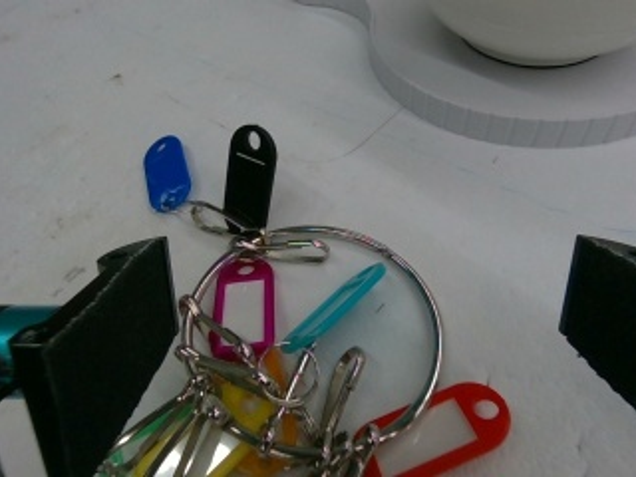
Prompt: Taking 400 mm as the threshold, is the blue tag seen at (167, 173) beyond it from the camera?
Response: no

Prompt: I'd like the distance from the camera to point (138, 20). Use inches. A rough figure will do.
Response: I'd say 12 in.

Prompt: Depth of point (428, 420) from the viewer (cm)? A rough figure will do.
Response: Its depth is about 13 cm.

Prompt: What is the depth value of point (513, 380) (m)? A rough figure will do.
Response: About 0.13 m from the camera.

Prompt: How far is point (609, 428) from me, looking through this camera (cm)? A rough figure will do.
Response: Approximately 12 cm.

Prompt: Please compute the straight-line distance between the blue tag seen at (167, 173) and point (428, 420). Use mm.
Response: Approximately 150 mm.

